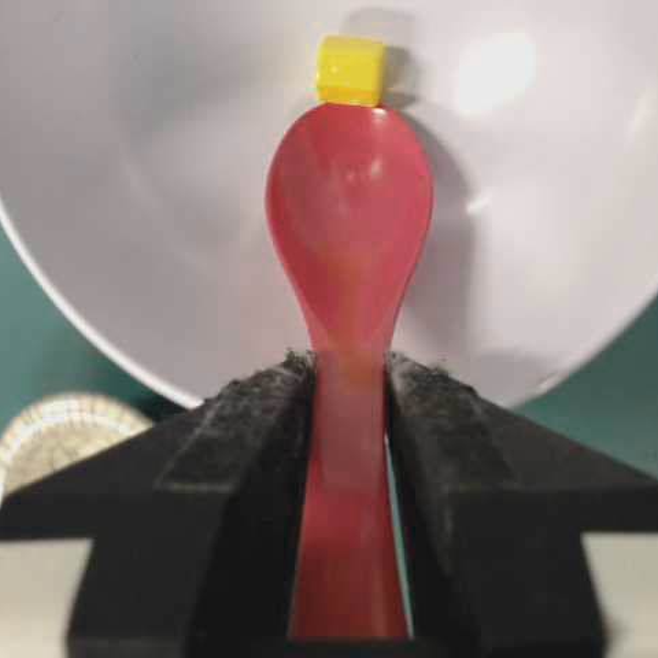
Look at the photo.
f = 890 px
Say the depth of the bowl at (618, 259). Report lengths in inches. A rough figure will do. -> 7 in.
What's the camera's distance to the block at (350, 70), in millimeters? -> 205 mm.
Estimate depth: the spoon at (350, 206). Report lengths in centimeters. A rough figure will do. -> 19 cm.
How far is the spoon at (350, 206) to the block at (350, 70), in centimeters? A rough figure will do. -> 4 cm.
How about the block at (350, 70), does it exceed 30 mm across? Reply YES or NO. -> NO.
